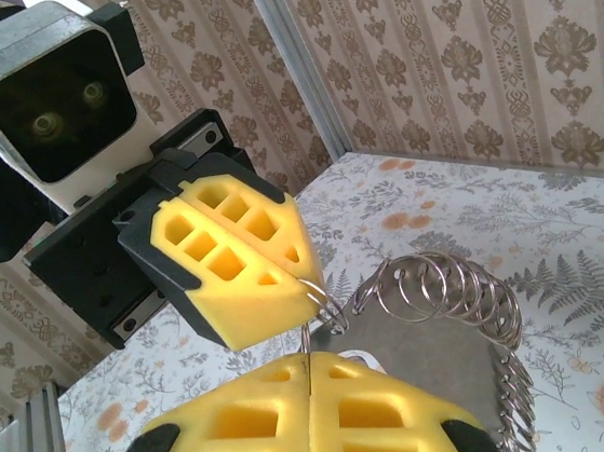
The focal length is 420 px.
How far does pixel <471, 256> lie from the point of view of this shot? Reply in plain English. It's roughly 51.9 cm from the lens.
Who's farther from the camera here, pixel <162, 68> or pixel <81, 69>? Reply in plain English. My answer is pixel <162, 68>.
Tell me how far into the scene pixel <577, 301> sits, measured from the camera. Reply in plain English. Looks like 41.0 cm.
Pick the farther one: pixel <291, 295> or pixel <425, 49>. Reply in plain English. Probably pixel <425, 49>.
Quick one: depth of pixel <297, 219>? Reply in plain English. I'd estimate 14.8 cm.
